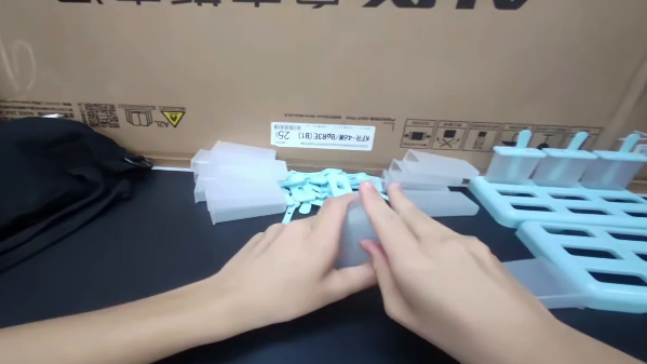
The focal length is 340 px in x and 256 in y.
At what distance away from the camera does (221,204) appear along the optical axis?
1.268 feet

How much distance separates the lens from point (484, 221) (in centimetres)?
42.8

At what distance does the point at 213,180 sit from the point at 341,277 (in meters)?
0.233

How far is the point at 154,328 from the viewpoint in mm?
206

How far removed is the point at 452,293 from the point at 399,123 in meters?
0.326

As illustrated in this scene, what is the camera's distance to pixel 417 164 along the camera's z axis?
47.3cm

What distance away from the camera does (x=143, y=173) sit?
0.466 metres

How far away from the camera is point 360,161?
1.661 feet

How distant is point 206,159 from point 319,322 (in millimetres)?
295

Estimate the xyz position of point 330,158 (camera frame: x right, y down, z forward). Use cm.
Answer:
(1.0, -4.9, 50.4)

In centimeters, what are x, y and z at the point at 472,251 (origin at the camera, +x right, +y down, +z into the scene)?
(8.6, 5.2, 21.4)

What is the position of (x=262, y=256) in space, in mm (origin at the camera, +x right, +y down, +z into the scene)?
(-45, 69, 251)

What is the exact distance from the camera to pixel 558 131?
471 millimetres

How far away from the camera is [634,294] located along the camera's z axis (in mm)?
313

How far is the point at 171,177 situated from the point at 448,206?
0.381 meters

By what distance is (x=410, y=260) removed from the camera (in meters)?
0.206
